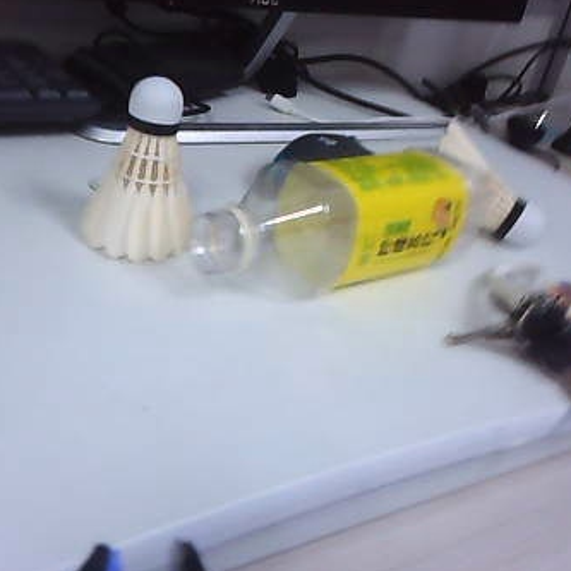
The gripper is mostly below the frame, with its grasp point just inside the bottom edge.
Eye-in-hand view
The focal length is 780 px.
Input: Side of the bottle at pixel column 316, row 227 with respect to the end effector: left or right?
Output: right
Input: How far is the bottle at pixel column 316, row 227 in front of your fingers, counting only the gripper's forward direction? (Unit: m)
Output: 0.260 meters
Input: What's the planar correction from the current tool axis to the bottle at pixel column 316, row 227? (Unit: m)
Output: 0.049 meters to the right / 0.086 meters down
